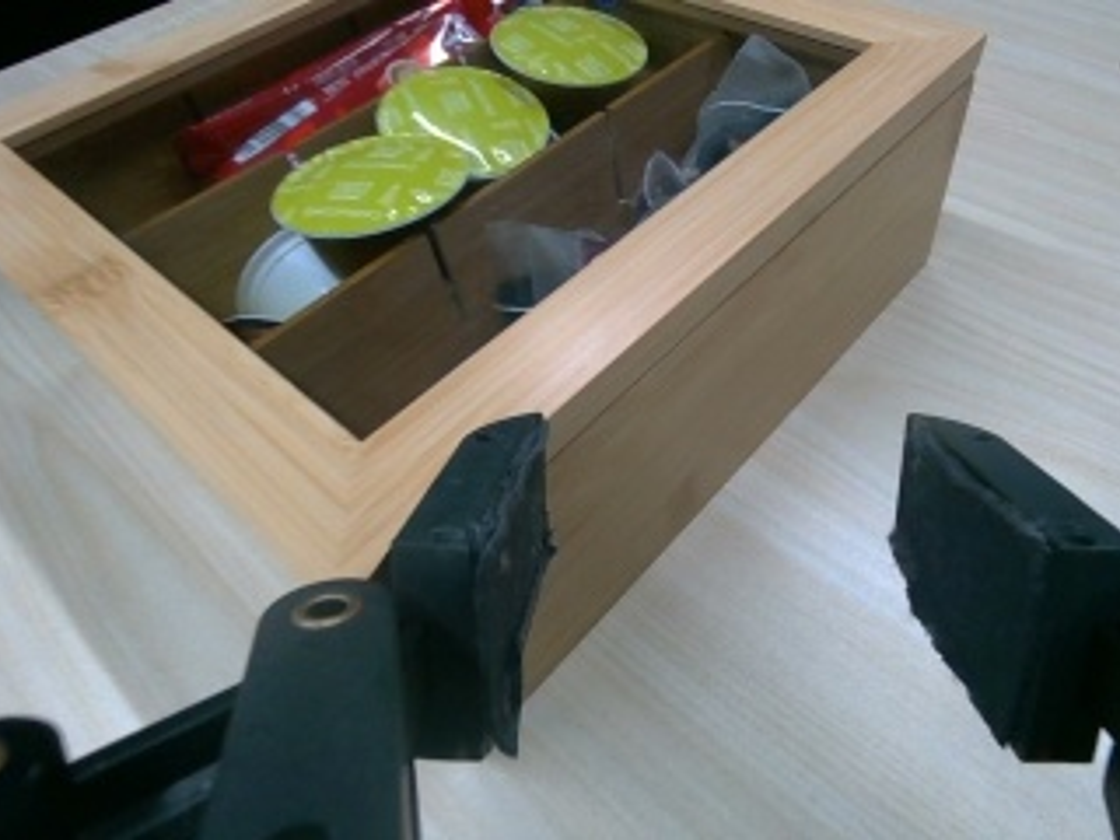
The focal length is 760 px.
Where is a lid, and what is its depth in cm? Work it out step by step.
Position in the image: (561, 43)
Opposite edges: (495, 47), (645, 47)
Size in pixels = 645 - 495 = 150 px
Real size ≈ 5.1 cm
Depth = focal length * real size / size in pixels = 760 * 5.1 / 150 = 25.8 cm
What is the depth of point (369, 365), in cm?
20.3
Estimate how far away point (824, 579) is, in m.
0.211
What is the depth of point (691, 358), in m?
0.174
